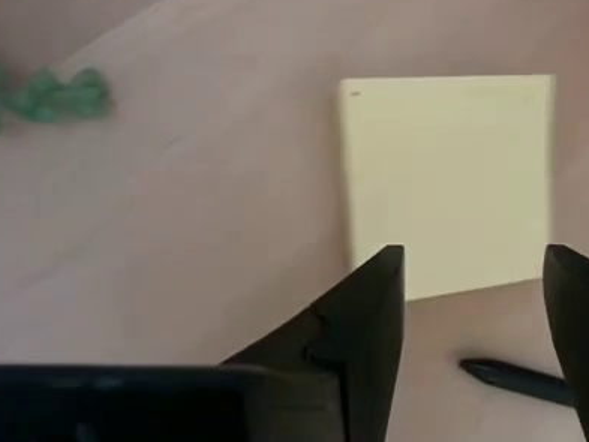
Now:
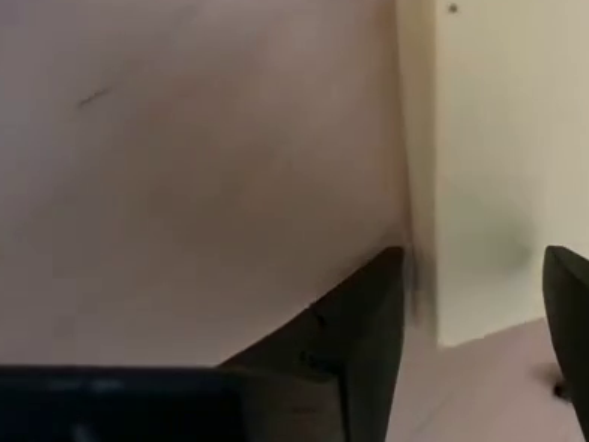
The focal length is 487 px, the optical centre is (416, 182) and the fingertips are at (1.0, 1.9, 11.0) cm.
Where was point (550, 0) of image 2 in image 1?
[419, 89]
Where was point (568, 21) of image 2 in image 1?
[433, 101]
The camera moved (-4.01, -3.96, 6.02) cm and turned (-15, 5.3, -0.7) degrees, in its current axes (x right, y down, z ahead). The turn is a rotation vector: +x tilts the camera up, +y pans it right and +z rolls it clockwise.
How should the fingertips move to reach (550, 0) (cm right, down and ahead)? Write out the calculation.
Same point in image 1: (419, 89)
Lens distortion: small
Corrected for the turn = (419, 89) rotated by (15, -5.3, 0.7) degrees = (374, -55)
Parallax in x = 374 - 550 = -176 px
Pixels from centre = 374 - 416 = -42 px
Depth = (focal length * move right - pixels from centre * move ahead) / parallax = (487 * (-4.01) - (-42) * 6.02) / (-176) = (-1952.87 - (-252.84)) / (-176) = -1700.03 / (-176) = 9.7 cm
Right of the camera = (x - centre x) * depth / focal length = (550 - 416) * 9.7 / 487 = 2.7 cm
Down from the camera = (y - centre y) * depth / focal length = (0 - 182) * 9.7 / 487 = -3.6 cm
Offset = (right, down, depth) - fingertips = (2.7, -3.6, 9.7) - (1.0, 1.9, 11.0) = (1.7, -5.5, -1.3) cm
If I closed now, would that point be between the fingertips? no
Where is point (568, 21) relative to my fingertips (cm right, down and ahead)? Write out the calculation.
Same point in image 1: (433, 101)
Lens distortion: small
Corrected for the turn = (433, 101) rotated by (15, -5.3, 0.7) degrees = (389, -40)
Parallax in x = 389 - 568 = -179 px
Pixels from centre = 389 - 416 = -27 px
Depth = (focal length * move right - pixels from centre * move ahead) / parallax = (487 * (-4.01) - (-27) * 6.02) / (-179) = (-1952.87 - (-162.54)) / (-179) = -1790.33 / (-179) = 10.0 cm
Right of the camera = (x - centre x) * depth / focal length = (568 - 416) * 10.0 / 487 = 3.1 cm
Down from the camera = (y - centre y) * depth / focal length = (21 - 182) * 10.0 / 487 = -3.3 cm
Offset = (right, down, depth) - fingertips = (3.1, -3.3, 10.0) - (1.0, 1.9, 11.0) = (2.1, -5.2, -1.0) cm
If I closed now, would that point be between the fingertips? no
